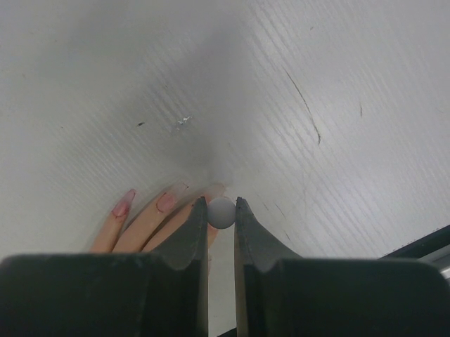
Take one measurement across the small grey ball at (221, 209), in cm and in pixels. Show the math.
Real size ≈ 1.5 cm
Edges: (221, 197), (221, 228)
Apparent size = 228 - 197 = 31 px
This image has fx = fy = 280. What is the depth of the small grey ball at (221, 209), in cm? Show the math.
Distance from the camera = focal length · real size / apparent size = 280 · 1.5 / 31 = 13.5 cm
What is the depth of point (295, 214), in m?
0.19
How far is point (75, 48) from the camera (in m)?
0.15
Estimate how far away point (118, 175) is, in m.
0.18
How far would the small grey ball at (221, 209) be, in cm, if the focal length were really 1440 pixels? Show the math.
Distance from the camera = focal length · real size / apparent size = 1440 · 1.5 / 31 = 69.7 cm
